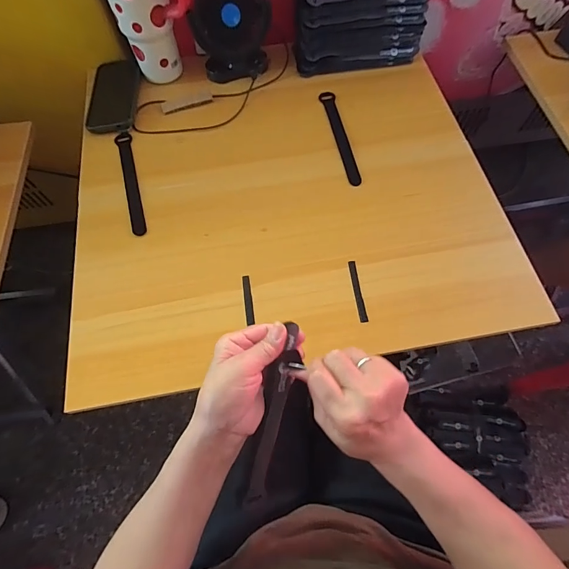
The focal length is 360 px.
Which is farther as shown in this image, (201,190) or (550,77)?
(550,77)

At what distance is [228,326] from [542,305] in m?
0.39

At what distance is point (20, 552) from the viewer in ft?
2.75

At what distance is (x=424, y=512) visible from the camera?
1.092 ft

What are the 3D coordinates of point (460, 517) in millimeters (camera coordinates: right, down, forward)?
(158, 210, 324)

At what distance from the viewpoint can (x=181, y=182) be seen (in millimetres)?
540

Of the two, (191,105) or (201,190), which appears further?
(191,105)

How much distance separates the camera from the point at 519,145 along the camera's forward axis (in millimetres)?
1203

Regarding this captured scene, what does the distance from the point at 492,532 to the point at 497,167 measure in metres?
1.29

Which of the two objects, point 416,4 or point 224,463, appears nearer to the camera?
point 224,463

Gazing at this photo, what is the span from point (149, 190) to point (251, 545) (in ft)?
1.55

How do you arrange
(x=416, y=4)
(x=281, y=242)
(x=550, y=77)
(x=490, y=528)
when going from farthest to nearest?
(x=550, y=77) → (x=416, y=4) → (x=281, y=242) → (x=490, y=528)

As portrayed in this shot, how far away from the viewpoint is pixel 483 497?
0.33 metres

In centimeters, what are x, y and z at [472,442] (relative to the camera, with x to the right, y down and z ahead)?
(43.5, 36.5, 83.3)

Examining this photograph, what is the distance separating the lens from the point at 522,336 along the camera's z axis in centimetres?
102.9

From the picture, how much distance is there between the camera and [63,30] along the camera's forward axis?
0.65m

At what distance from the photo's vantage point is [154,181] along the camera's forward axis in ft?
1.76

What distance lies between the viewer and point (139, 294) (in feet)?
1.52

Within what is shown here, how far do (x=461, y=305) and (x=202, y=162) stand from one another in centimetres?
42.1

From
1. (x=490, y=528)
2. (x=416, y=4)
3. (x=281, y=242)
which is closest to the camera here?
(x=490, y=528)

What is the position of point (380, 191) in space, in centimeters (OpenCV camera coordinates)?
(13.8, -13.3, 51.5)

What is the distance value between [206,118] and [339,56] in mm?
248

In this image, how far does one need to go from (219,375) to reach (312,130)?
1.422 ft
